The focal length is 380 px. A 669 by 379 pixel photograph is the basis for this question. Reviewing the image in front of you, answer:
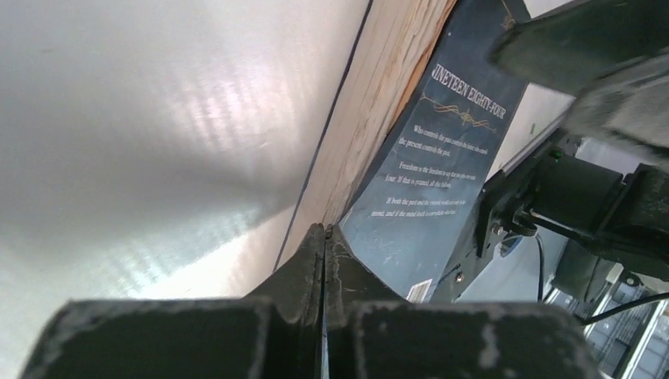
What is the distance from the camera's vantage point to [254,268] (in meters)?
0.162

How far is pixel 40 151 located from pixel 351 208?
101mm

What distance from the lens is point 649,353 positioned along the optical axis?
9.921ft

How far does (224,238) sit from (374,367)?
12.1cm

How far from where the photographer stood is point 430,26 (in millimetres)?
138

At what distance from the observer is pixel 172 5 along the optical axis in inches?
3.83

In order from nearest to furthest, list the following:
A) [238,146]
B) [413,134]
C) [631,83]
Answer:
[631,83]
[238,146]
[413,134]

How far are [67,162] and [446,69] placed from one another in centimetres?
13.4

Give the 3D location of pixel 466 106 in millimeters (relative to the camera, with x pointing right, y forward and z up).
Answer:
(63, 179, 39)

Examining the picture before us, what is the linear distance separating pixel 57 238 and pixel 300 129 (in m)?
0.086

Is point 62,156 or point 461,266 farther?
point 461,266

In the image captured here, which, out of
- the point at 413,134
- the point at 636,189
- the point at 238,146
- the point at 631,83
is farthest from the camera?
the point at 636,189

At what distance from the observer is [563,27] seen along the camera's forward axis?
5.65 inches

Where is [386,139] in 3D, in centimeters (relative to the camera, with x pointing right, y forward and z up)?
(2.1, 15.1, 2.0)

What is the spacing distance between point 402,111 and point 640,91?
0.074 m

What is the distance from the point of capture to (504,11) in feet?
0.538

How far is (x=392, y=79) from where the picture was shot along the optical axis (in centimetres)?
14.0

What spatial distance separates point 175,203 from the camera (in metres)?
0.122

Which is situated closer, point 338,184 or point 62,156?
point 62,156

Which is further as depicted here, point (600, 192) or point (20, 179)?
point (600, 192)

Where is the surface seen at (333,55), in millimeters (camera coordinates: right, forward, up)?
(0, 142, 51)

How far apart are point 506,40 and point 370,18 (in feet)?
0.177

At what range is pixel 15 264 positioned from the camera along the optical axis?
0.319 feet
